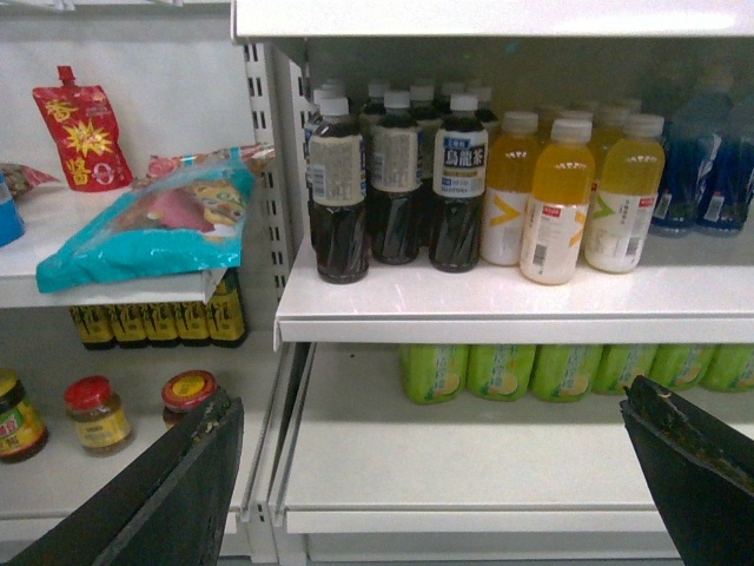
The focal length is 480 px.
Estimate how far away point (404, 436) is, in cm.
70.6
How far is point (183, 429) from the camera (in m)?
0.083
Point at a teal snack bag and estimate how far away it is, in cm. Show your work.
Position in the image: (498, 374)
Opposite edges: (467, 372), (530, 372)
Size in the image = 530 - 467 = 63 px
Actual size ~ 9.7 cm
Distance = focal length * actual size / size in the image = 480 * 9.7 / 63 = 73.9 cm
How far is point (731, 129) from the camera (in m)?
0.637
